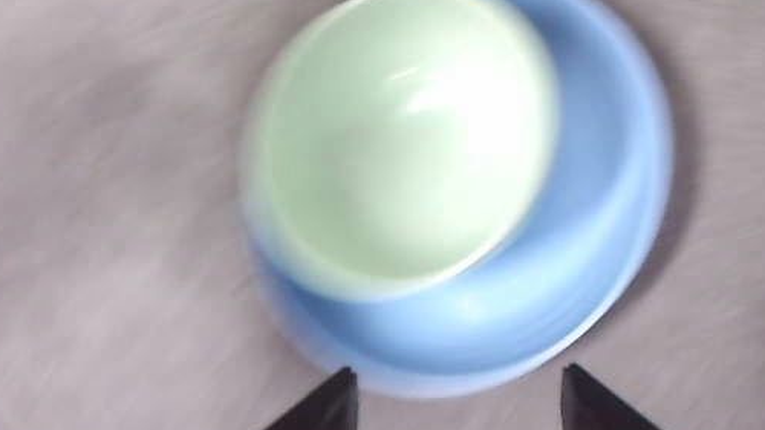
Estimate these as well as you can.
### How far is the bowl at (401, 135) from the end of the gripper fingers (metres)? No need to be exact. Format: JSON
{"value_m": 0.24}

